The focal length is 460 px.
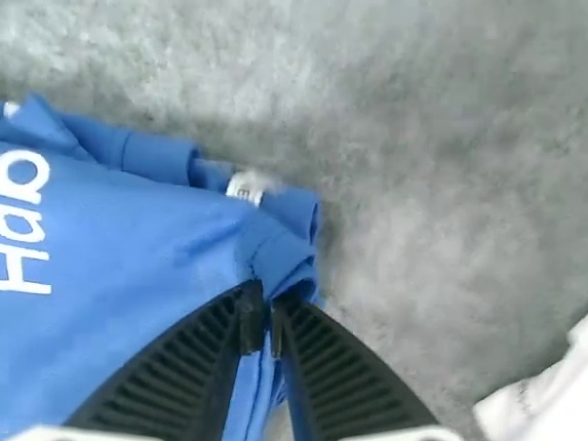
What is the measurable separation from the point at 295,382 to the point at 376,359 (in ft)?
0.059

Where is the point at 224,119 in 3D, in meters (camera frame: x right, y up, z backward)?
(-0.022, 0.032, -0.147)

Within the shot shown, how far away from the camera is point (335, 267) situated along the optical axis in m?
0.165

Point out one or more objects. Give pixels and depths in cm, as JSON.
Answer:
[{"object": "small white label", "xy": [247, 188], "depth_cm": 14.3}]

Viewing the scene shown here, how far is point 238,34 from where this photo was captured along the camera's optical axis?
137 mm

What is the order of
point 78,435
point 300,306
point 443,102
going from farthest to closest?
1. point 443,102
2. point 300,306
3. point 78,435

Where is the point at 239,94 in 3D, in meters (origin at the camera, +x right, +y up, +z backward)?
(-0.017, 0.039, -0.144)

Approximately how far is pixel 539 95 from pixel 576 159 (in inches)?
1.00

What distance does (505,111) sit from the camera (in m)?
0.144

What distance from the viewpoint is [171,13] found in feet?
0.445

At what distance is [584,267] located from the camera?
0.164m

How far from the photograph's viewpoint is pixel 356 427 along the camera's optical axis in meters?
0.082

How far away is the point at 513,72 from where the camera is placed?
140 mm

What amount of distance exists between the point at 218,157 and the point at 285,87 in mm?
31

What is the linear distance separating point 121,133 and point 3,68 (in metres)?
0.042

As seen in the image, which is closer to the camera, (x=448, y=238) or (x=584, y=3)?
(x=584, y=3)

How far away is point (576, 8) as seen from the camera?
13.3 centimetres

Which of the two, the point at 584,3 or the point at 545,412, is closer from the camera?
the point at 584,3
